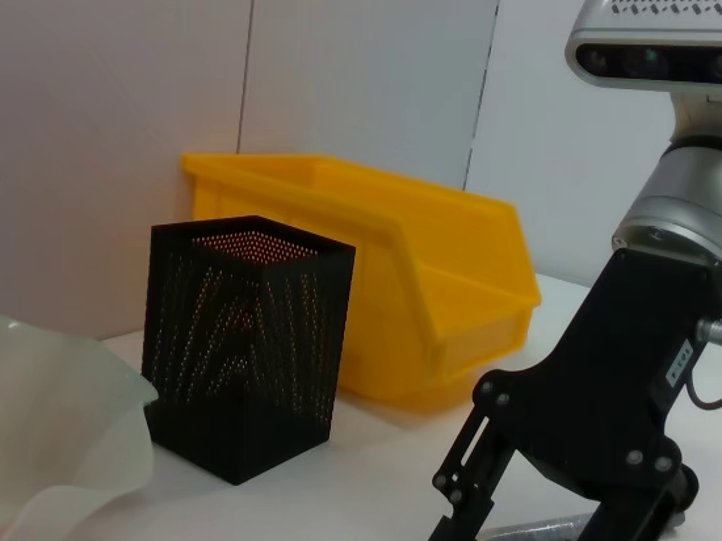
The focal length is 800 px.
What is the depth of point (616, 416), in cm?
26.3
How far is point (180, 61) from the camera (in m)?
0.518
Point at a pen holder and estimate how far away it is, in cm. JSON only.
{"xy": [250, 296], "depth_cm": 35.3}
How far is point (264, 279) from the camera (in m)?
0.351
